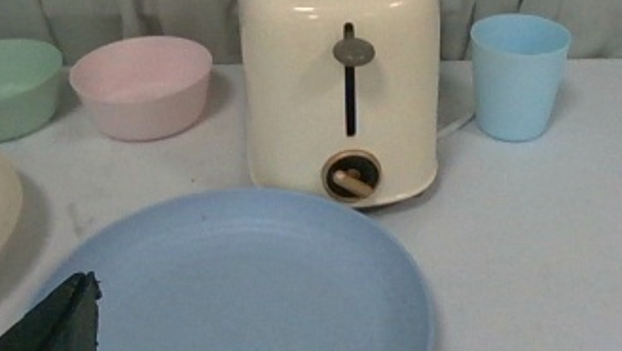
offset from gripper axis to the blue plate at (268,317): left: 0.036 metres; down: 0.256 metres
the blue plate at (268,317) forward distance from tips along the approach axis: 0.243 metres
